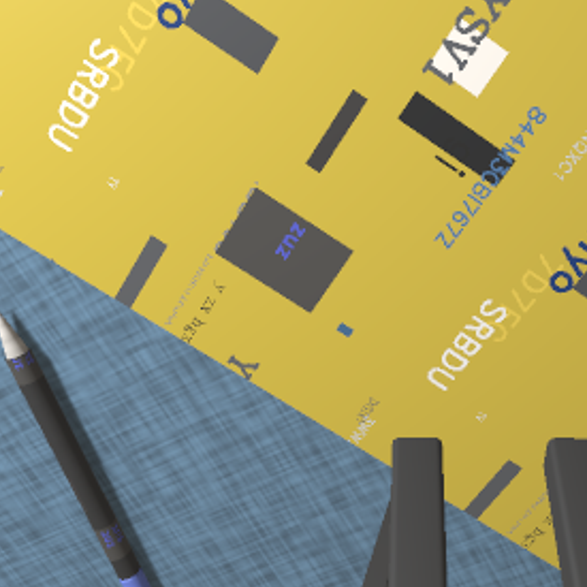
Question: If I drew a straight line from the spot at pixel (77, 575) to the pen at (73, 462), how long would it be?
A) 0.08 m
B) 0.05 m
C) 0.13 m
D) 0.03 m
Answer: B

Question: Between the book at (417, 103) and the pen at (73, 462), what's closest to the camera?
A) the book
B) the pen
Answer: A

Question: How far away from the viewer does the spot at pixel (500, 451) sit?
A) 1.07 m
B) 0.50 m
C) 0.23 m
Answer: C

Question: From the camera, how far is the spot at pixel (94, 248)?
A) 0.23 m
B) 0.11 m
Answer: A

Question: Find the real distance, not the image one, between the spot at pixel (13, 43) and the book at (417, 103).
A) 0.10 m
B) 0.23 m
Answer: A

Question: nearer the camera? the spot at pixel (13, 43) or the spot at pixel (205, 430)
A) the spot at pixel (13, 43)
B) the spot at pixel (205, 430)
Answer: A

